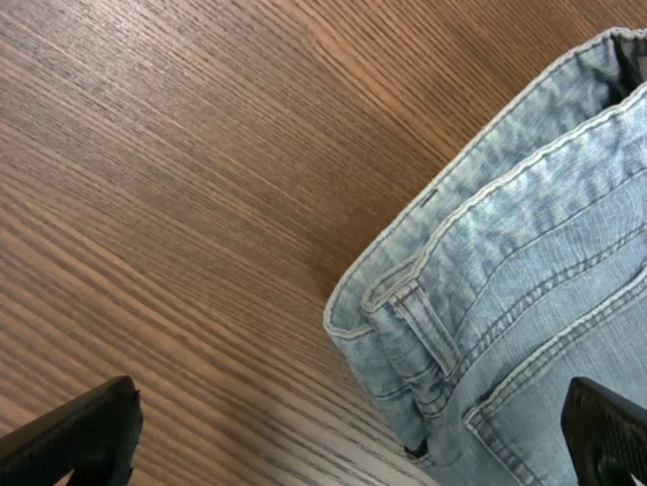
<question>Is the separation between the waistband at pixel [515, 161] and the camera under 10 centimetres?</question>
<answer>nope</answer>
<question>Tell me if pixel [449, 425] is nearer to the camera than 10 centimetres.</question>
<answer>nope</answer>
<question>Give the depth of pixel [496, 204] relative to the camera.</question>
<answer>~19.0 centimetres</answer>
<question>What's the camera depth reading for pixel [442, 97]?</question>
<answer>~20.3 centimetres</answer>
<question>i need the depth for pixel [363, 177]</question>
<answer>~20.5 centimetres</answer>
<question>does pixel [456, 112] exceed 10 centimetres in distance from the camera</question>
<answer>yep</answer>
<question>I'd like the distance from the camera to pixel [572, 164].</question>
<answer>~19.4 centimetres</answer>
